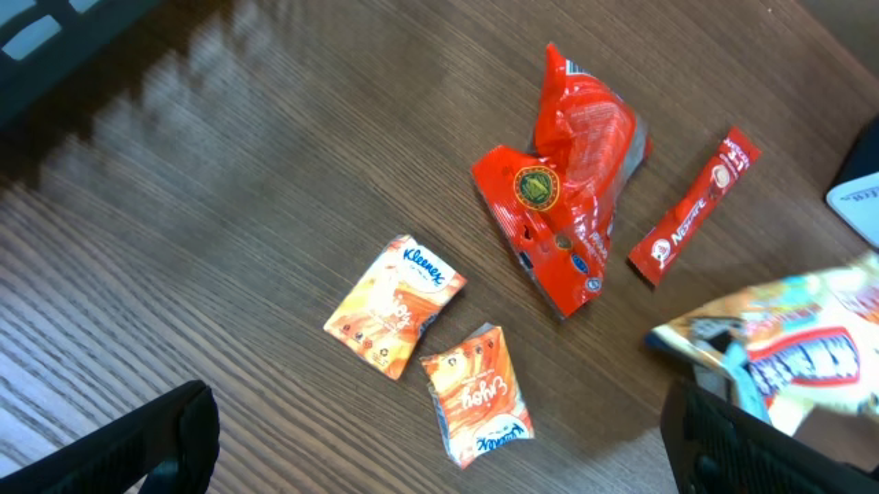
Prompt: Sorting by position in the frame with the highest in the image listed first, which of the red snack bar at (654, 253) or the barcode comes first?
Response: the barcode

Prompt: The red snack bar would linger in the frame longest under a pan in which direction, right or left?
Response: right

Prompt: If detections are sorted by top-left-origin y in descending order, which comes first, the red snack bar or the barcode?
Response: the red snack bar

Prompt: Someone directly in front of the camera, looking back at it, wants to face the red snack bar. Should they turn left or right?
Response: left

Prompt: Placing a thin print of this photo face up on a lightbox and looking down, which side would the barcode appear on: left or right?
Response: right

